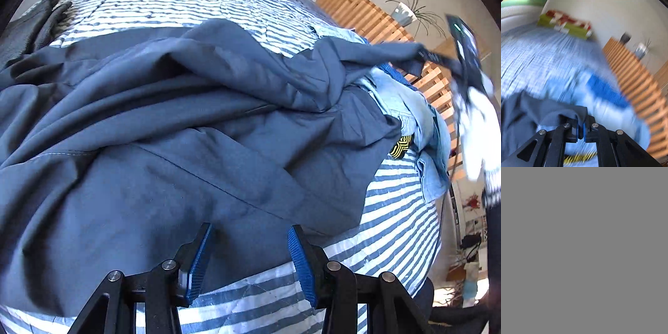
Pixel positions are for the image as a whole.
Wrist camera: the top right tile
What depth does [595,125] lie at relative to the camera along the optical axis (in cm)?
7.2

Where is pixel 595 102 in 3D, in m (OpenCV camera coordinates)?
(0.036, 0.065, 0.261)

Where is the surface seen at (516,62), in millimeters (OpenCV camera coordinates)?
(-325, -111, 274)

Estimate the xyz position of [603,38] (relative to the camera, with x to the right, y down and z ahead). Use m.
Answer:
(0.366, -0.863, 1.309)

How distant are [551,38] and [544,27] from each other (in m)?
0.50

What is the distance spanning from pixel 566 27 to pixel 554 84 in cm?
97.8

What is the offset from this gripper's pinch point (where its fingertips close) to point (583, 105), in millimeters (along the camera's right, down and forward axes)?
(2, 26, 128)

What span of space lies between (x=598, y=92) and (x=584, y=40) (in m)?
0.97

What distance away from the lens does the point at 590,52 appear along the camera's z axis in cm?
79.4

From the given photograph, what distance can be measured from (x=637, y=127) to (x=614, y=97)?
164mm

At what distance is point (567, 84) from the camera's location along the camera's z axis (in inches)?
11.82

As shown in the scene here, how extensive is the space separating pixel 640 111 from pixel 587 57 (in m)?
0.57

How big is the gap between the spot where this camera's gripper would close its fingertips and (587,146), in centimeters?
14.2

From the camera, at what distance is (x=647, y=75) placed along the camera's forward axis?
1.250 feet

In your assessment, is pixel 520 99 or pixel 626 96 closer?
pixel 520 99

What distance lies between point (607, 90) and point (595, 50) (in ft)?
2.40

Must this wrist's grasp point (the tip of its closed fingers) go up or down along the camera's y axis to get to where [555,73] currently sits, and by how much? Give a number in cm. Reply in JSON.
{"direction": "up", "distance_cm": 8.7}

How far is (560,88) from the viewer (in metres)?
0.29

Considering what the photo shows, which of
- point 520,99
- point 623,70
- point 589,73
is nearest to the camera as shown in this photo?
point 520,99

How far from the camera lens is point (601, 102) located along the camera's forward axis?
273 millimetres

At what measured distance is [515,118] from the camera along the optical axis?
14.4 centimetres

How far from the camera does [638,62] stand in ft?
1.55

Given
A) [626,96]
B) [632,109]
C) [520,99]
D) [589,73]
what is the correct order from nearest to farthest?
1. [520,99]
2. [632,109]
3. [589,73]
4. [626,96]

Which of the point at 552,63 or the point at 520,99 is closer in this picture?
the point at 520,99

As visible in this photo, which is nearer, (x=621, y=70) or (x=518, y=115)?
(x=518, y=115)

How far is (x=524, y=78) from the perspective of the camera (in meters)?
0.26

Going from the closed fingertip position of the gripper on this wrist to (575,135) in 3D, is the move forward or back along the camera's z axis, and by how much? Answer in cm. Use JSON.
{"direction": "back", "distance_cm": 6.4}
